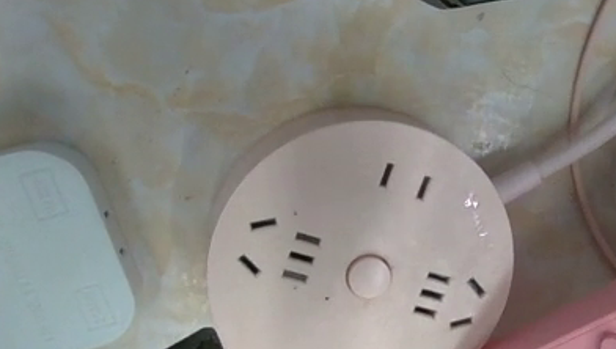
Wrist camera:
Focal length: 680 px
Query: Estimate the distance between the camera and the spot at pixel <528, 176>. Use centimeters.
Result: I'd estimate 23.4 centimeters.
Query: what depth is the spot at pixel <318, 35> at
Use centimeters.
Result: Somewhere near 22.7 centimeters.
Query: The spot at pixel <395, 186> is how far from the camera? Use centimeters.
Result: Roughly 21.0 centimeters from the viewpoint.
